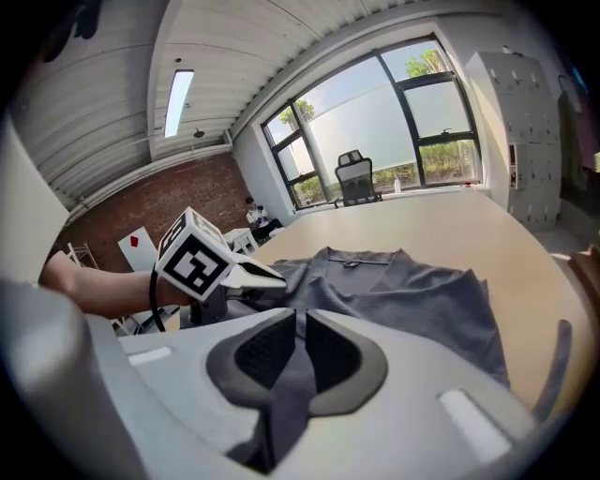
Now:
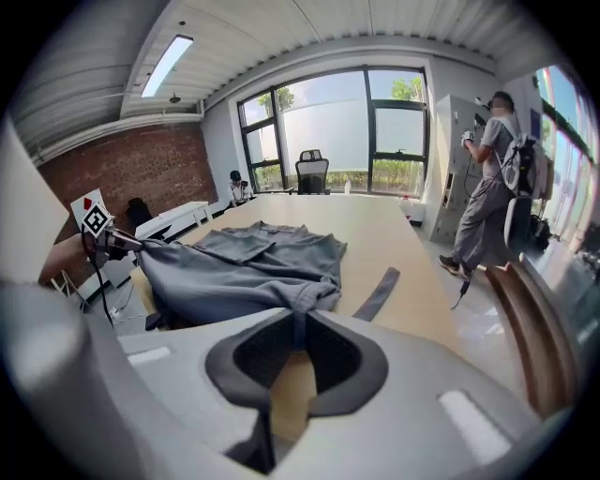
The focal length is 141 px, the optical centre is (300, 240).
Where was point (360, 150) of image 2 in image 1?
[401, 140]
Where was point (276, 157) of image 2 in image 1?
[311, 168]
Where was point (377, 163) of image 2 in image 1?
[422, 151]
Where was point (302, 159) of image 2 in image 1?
[341, 164]
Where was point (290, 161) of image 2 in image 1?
[327, 170]
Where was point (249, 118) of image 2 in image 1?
[276, 137]
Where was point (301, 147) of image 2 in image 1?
[336, 152]
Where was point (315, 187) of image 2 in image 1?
[362, 192]
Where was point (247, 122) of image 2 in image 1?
[276, 141]
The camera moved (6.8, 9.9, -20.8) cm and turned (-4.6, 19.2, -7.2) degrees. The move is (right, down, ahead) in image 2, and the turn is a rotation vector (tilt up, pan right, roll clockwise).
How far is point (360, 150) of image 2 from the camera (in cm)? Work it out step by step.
In image 1: (401, 140)
Lens distortion: too large to triangulate
Depth by eye ≈ 206.0 cm
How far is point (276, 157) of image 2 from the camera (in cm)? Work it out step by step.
In image 1: (311, 168)
Lens distortion: too large to triangulate
Depth by eye ≈ 272.0 cm
